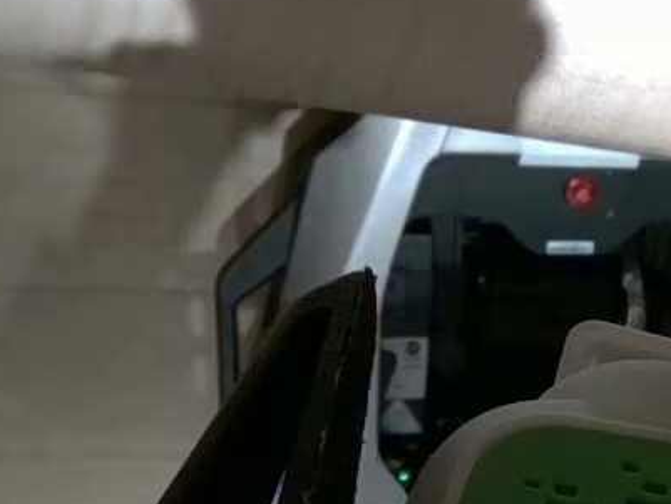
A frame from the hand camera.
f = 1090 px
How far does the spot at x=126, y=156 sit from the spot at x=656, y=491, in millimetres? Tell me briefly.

About 1065 mm, straight-line.

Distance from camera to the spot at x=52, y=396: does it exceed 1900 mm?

no

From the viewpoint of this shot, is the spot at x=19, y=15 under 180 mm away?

no

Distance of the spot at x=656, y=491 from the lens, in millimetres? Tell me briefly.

Close to 91 mm.

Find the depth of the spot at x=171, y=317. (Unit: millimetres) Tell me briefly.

It's about 1166 mm away.

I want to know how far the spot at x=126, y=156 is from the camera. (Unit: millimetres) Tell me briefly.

Roughly 1125 mm from the viewpoint.

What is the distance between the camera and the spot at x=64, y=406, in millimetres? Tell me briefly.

It's 1201 mm away.

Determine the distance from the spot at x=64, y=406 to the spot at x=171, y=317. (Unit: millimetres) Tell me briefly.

approx 155 mm

